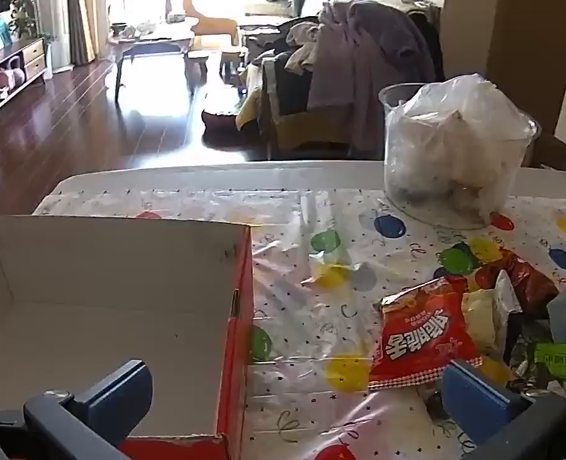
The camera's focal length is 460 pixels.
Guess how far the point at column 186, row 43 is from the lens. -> roughly 327 cm
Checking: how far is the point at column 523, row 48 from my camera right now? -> roughly 207 cm
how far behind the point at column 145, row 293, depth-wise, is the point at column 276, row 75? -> roughly 152 cm
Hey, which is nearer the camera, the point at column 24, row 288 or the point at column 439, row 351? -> the point at column 439, row 351
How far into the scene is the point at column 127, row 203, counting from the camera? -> roughly 63 cm
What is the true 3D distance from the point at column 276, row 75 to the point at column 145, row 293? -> roughly 169 cm
